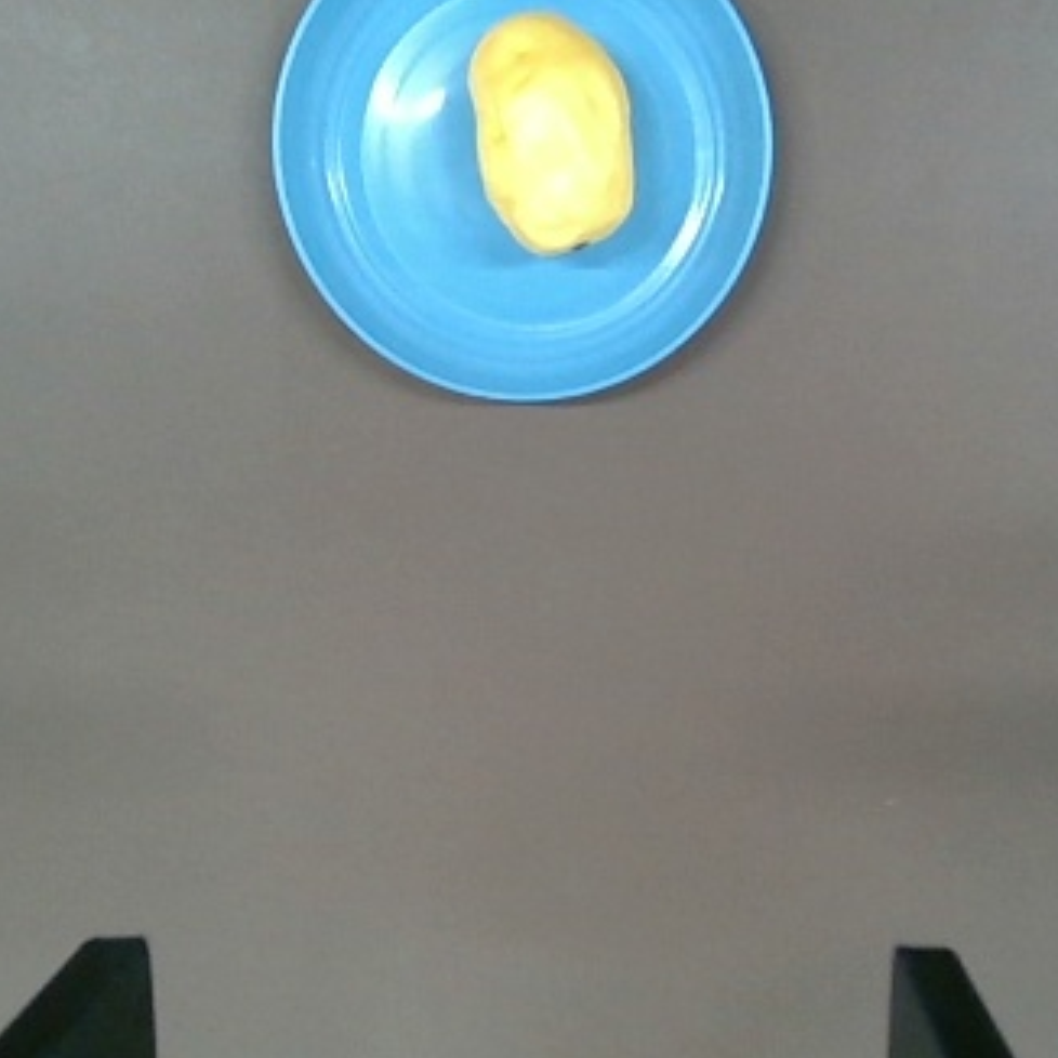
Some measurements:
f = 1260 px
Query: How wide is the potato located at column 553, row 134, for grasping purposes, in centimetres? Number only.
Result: 5.9
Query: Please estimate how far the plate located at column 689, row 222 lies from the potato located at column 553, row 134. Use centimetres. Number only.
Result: 7.3
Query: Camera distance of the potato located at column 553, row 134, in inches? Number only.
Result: 18.6
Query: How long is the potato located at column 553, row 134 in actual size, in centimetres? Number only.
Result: 9.0
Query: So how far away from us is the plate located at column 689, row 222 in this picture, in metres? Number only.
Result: 0.515
